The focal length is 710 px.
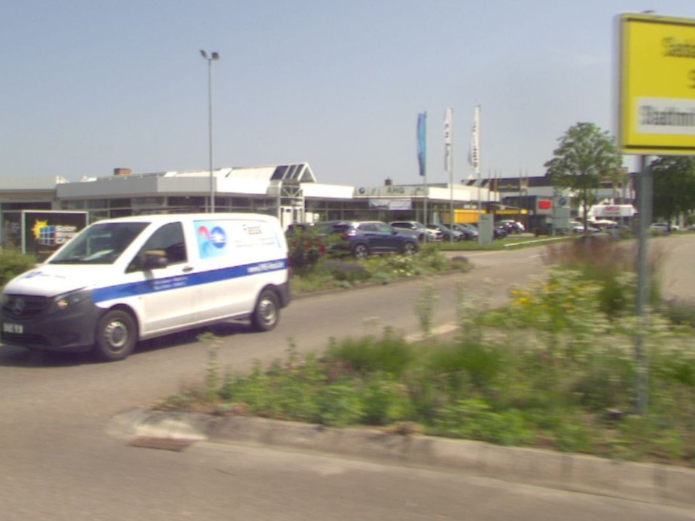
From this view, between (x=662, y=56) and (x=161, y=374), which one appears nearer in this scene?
(x=662, y=56)

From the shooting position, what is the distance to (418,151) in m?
43.5

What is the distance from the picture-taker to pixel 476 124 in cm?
4243

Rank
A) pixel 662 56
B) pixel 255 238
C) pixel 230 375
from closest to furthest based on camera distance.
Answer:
pixel 662 56, pixel 230 375, pixel 255 238

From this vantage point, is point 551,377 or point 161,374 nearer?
point 551,377

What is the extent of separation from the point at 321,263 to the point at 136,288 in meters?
10.8

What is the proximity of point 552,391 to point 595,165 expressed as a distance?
72098 millimetres

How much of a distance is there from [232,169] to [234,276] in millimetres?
47391

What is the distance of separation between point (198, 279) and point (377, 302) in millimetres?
6642

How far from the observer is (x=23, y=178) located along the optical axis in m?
51.5

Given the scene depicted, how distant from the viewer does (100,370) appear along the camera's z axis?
828cm

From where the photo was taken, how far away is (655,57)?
18.9 feet

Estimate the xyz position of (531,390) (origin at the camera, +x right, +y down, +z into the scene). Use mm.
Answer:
(1669, 1166, 7069)

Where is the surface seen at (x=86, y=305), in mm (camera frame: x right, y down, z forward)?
(-3226, 549, 8429)

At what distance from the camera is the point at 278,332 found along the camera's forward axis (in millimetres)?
11553

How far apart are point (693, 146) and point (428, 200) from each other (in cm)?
6250

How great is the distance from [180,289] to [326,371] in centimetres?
306

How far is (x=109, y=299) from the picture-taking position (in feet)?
28.4

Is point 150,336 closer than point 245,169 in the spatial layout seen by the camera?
Yes

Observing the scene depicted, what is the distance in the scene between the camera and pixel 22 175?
51.5 meters

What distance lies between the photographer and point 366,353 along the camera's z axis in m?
7.33

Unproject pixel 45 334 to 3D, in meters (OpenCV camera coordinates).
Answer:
(-3.71, 0.89, 8.30)

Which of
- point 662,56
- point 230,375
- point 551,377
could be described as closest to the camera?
point 662,56
